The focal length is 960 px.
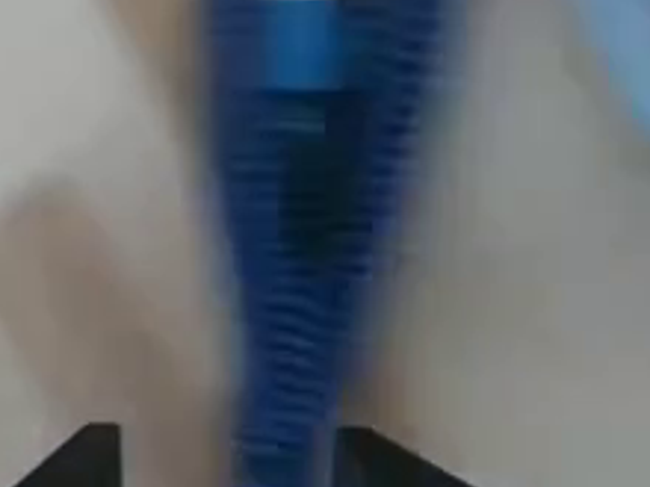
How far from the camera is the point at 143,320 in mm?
147

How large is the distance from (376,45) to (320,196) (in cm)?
2.0

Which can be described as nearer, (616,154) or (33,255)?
(616,154)

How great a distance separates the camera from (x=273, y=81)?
0.129 meters

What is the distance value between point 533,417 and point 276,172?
1.88 inches

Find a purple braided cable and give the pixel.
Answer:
(299, 116)

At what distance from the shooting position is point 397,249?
5.37 inches

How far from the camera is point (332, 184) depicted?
0.431 ft

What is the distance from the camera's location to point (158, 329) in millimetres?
147

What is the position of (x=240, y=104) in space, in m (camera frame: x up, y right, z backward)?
(0.018, -0.012, -0.129)

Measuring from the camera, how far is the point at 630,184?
12.7cm

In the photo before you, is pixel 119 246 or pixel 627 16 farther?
pixel 119 246

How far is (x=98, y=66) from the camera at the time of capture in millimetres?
140

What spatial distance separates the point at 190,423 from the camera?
0.487ft

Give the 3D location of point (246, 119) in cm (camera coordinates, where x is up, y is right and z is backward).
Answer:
(1.6, -1.1, -13.0)

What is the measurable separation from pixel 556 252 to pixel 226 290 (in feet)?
0.148
